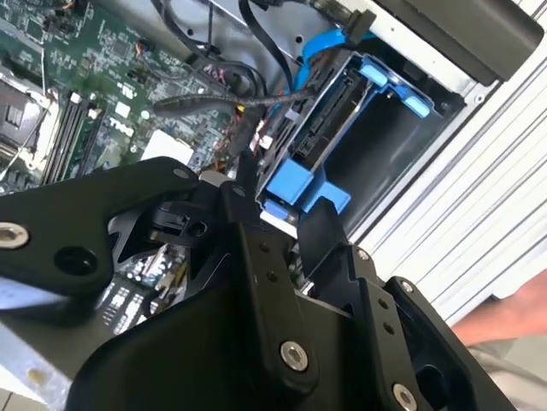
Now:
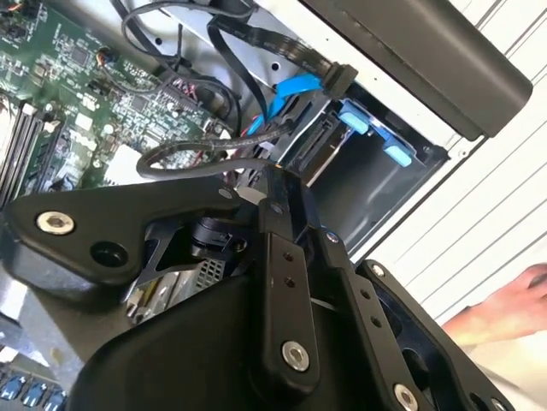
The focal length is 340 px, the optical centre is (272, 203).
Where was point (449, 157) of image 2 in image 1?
[465, 104]
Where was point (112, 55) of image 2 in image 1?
[149, 45]
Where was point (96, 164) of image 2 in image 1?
[132, 150]
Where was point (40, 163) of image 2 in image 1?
[83, 149]
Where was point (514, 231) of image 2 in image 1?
[542, 211]
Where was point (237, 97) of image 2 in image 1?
[263, 80]
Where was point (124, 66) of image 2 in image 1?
[160, 55]
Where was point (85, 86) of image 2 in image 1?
[125, 75]
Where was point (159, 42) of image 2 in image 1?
[191, 33]
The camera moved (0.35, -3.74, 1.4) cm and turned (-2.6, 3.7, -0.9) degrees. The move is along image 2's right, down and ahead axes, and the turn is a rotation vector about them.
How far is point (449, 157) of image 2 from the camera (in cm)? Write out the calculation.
Same point in image 1: (465, 104)
Lens distortion: small
Without the rotation = (465, 104) rotated by (2.6, -3.7, 0.9) degrees = (441, 94)
Parallax in y = 94 - 157 = -63 px
Pixels from centre = 94 - 203 = -109 px
Depth = (focal length * move down - pixels from centre * move ahead) / parallax = (340 * (-3.74) - (-109) * 1.4) / (-63) = (-1271.6 - (-152.6)) / (-63) = -1119 / (-63) = 17.8 cm
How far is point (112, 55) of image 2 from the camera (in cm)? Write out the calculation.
Same point in image 1: (149, 45)
Lens distortion: small
Without the rotation = (149, 45) rotated by (2.6, -3.7, 0.9) degrees = (123, 19)
Parallax in y = 19 - 55 = -36 px
Pixels from centre = 19 - 203 = -184 px
Depth = (focal length * move down - pixels from centre * move ahead) / parallax = (340 * (-3.74) - (-184) * 1.4) / (-36) = (-1271.6 - (-257.6)) / (-36) = -1014 / (-36) = 28.2 cm
